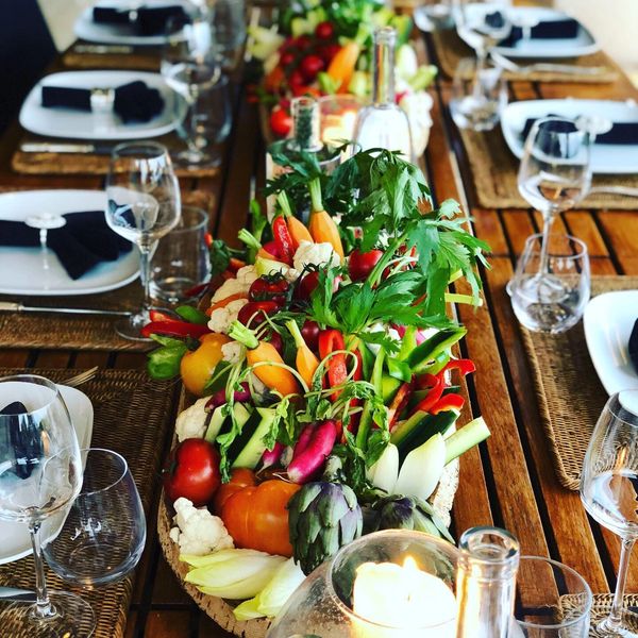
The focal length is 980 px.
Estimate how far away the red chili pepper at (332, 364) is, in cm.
98.6
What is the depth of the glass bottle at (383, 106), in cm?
156.6
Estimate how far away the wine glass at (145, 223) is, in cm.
136.8
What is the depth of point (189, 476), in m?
0.931
